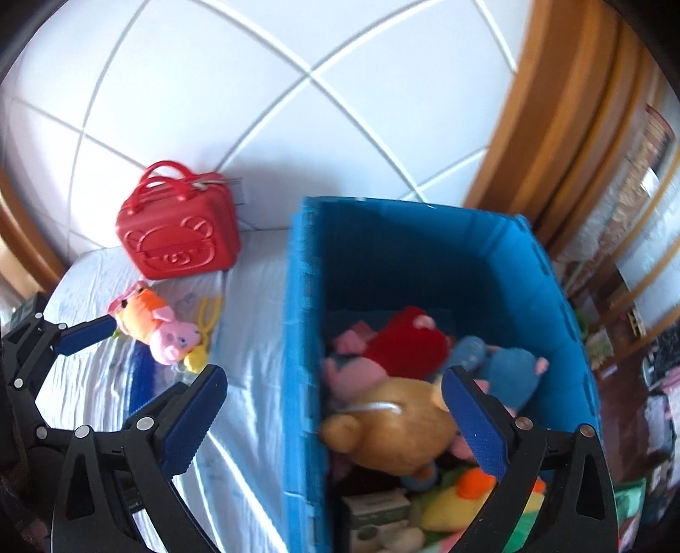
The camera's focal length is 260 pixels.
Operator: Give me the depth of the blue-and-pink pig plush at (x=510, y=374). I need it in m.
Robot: I'd say 0.286 m.
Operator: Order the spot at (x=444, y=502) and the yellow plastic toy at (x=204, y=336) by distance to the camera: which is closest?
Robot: Should be the spot at (x=444, y=502).
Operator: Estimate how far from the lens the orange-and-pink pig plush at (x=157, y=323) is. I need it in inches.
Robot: Roughly 17.6 in from the viewpoint.
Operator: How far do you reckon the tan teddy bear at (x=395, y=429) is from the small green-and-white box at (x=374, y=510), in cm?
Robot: I'd say 13.9 cm.
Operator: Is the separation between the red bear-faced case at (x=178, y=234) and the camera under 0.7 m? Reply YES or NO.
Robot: YES
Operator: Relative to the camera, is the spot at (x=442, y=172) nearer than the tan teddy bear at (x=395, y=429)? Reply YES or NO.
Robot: NO
